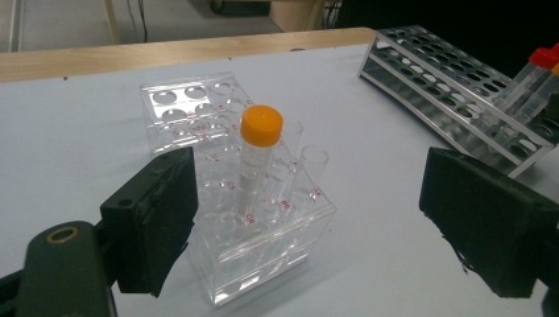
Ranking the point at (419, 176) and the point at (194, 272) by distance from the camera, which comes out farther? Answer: The point at (419, 176).
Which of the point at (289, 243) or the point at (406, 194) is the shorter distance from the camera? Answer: The point at (289, 243).
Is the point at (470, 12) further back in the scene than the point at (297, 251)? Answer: Yes.
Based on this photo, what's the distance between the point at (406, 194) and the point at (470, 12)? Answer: 37 inches.
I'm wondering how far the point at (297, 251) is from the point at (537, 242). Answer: 6 inches.
